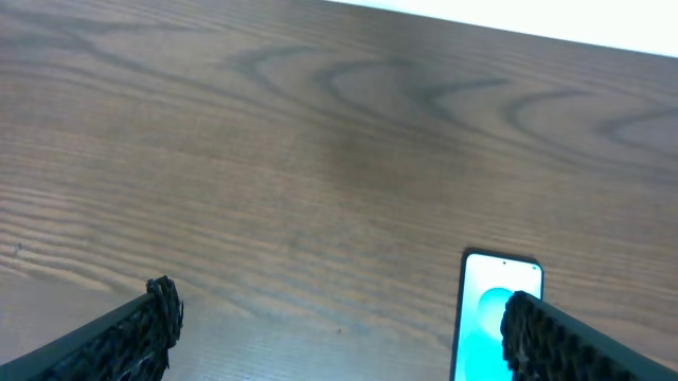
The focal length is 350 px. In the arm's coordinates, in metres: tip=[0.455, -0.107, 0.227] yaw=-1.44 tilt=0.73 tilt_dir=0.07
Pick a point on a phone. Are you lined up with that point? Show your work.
Phone: pixel (498, 274)
Where the gripper would land, going straight down: (326, 293)
Gap right in the image ≈ 0.160 m
Gap up in the image ≈ 0.017 m
Image right, in the arm's axes = (cos(yaw), sin(yaw)) = (cos(-1.44), sin(-1.44)) = (0.130, -0.991)
Image up, in the arm's axes = (-sin(yaw), cos(yaw)) = (0.991, 0.130)
Move = gap right × image right + gap up × image up = 0.160 × (0.130, -0.991) + 0.017 × (0.991, 0.130) = (0.038, -0.156) m
Goal = tip + move = (0.455, -0.107) + (0.038, -0.156) = (0.493, -0.263) m
Length of the move = √(0.038² + (-0.156)²) = 0.161 m
Lined up (within 0.02 m)? 0.161 ≥ 0.02, so no
